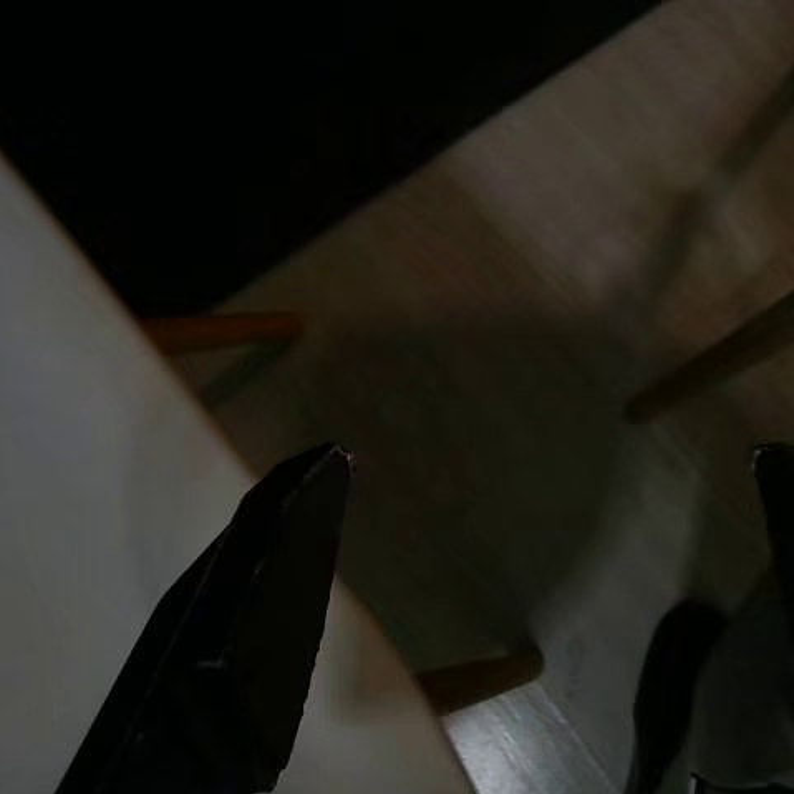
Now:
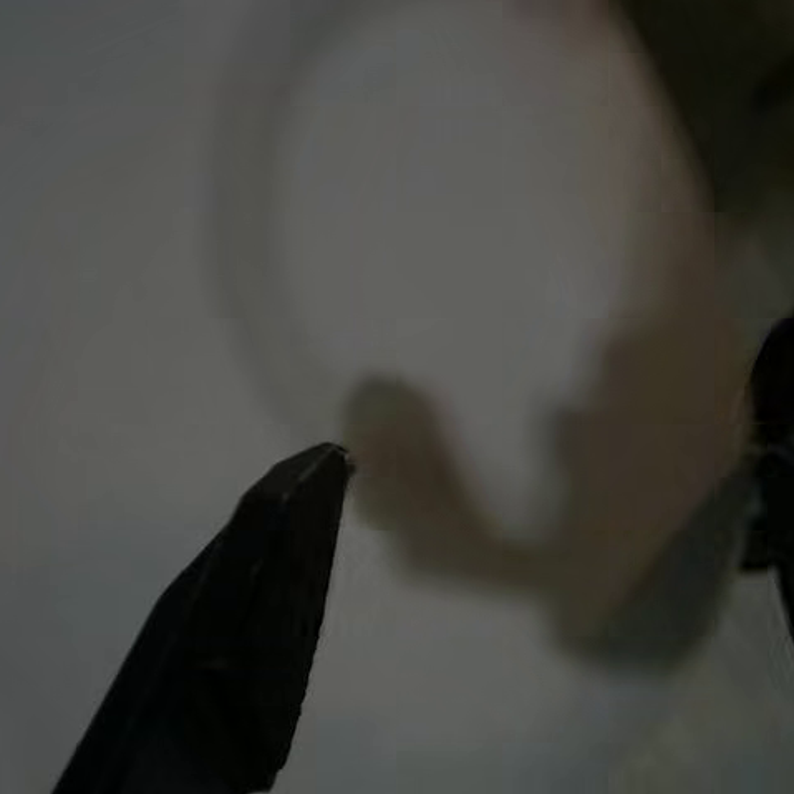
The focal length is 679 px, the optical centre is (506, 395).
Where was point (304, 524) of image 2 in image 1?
on the gripper
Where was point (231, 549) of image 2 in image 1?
on the gripper
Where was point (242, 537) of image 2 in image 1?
on the gripper
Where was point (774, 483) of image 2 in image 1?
on the gripper
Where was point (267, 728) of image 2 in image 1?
on the gripper
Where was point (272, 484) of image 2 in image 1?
on the gripper
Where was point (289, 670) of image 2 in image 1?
on the gripper
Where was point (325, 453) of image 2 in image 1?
on the gripper
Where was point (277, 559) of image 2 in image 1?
on the gripper
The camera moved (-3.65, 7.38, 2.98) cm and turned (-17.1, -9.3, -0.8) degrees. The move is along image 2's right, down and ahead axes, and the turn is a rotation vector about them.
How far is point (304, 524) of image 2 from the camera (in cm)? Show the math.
Same point in image 1: it moves with the camera, so can't triangulate
Depth by eye ≈ 9.1 cm
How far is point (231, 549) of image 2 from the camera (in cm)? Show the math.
Same point in image 1: it moves with the camera, so can't triangulate
Depth by eye ≈ 8.0 cm
